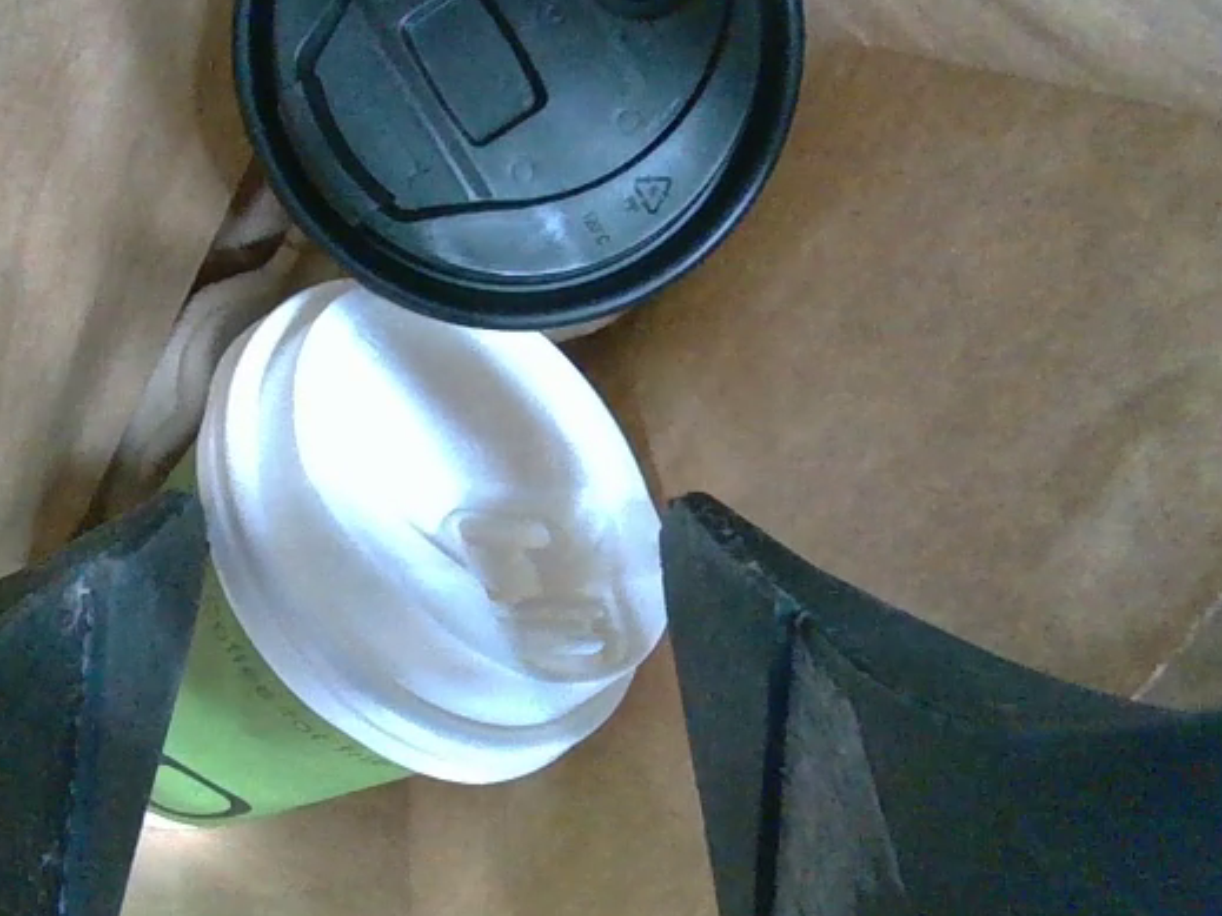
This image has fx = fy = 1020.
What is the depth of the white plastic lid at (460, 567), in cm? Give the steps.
Physical span ≈ 8.0 cm
Edge pixels: (274, 311), (583, 736)
Span in the image = √((583 − 274)² + (736 − 311)²) = 525 px
Depth = focal length × physical span / span in the image = 1020 × 8.0 / 525 = 15.5 cm
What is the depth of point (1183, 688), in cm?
11.5
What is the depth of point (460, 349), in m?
0.16
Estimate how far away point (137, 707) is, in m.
0.12
